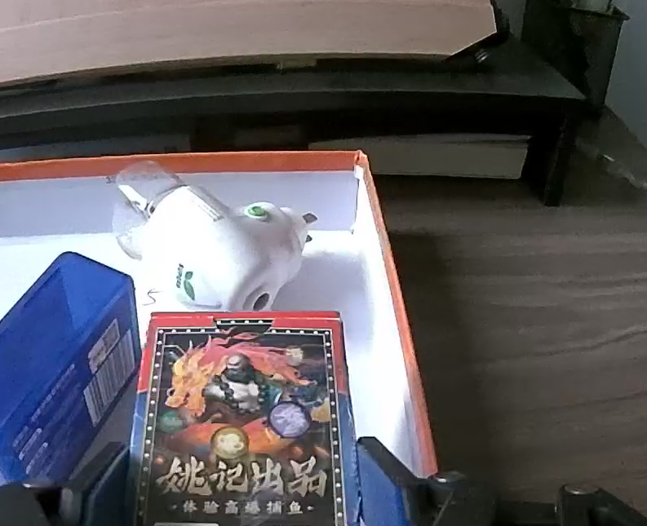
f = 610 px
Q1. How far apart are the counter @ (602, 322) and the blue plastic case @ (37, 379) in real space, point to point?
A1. 10.5 inches

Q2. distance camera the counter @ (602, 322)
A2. 11.6 inches

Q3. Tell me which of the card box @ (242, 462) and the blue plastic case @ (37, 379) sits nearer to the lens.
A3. The card box

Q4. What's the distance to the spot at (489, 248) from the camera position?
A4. 13.3 inches

